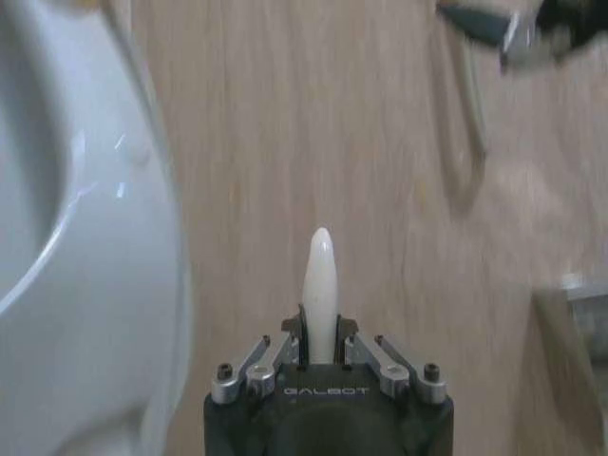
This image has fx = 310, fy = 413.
Can you tell me which is farther away, the point at (458, 360) or the point at (200, 274)?
point at (200, 274)

Camera distance of the point at (394, 217) in mm? Leave out the unit.
496

Distance of the point at (413, 158) from the lens in mm? Leave out the unit.
495

how far away is the point at (484, 396) from the camera in this shot
I need it in mm. Leave out the unit.
433

Camera distance of the point at (249, 242) in mm? Leave out the unit.
577

Find out if the point at (270, 314) is farther than 430 millimetres from the camera
yep

